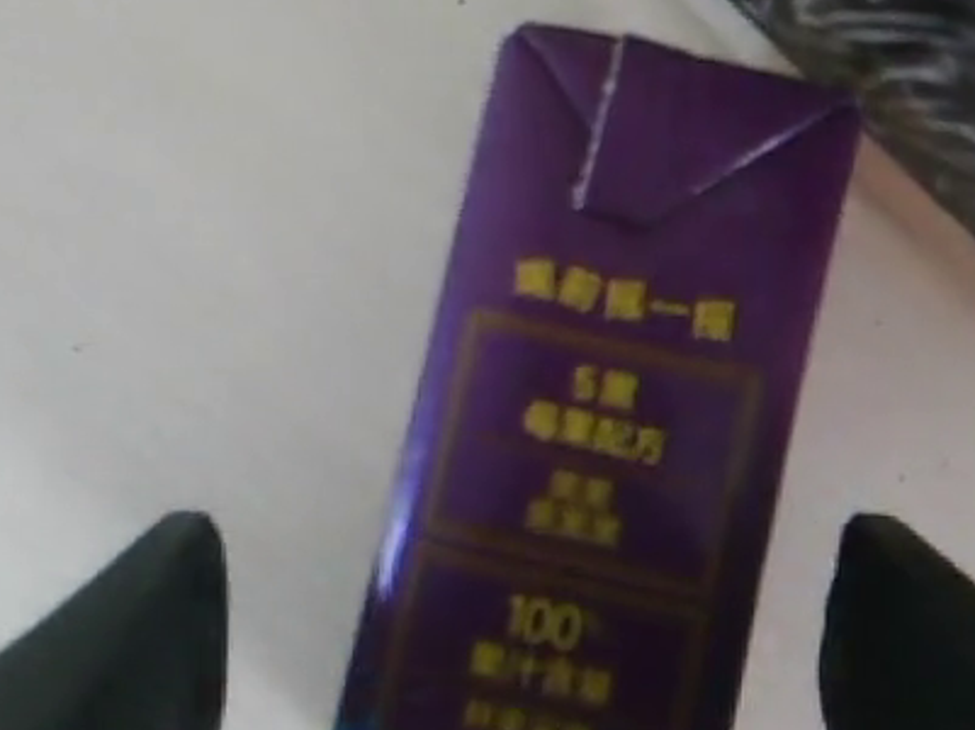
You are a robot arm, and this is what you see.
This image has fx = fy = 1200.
I can touch the dark purple carton at (594, 521) with my fingertips by moving 0 centimeters right, 2 centimeters up and 2 centimeters back.
